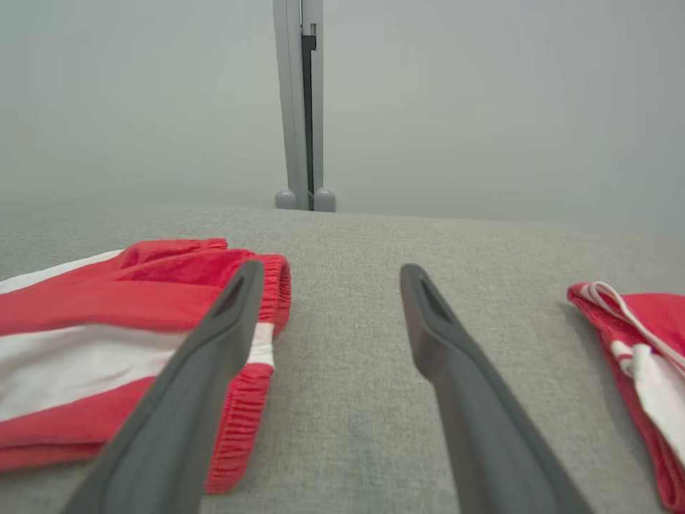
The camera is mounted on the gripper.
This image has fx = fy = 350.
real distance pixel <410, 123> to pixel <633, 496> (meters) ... 0.528
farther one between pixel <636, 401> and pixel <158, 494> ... pixel <636, 401>
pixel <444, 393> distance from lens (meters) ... 0.076
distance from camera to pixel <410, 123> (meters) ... 0.565
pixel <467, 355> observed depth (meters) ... 0.076
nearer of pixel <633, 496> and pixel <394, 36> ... pixel <633, 496>
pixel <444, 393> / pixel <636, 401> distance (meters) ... 0.156
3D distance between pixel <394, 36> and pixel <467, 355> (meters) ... 0.544
